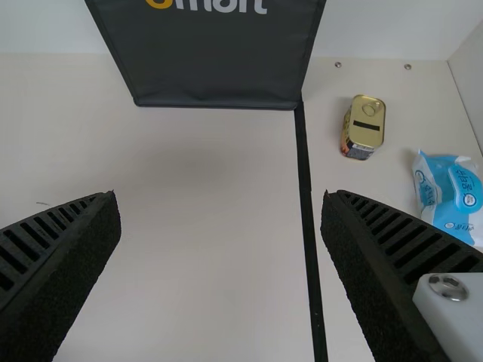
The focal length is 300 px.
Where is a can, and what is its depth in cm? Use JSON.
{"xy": [364, 120], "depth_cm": 47.5}
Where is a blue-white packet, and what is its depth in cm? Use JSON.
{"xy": [448, 188], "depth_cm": 41.8}
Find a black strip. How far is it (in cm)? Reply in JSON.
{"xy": [319, 341], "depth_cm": 38.5}
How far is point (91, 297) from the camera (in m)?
0.401
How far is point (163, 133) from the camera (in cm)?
51.2
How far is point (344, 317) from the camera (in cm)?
39.7
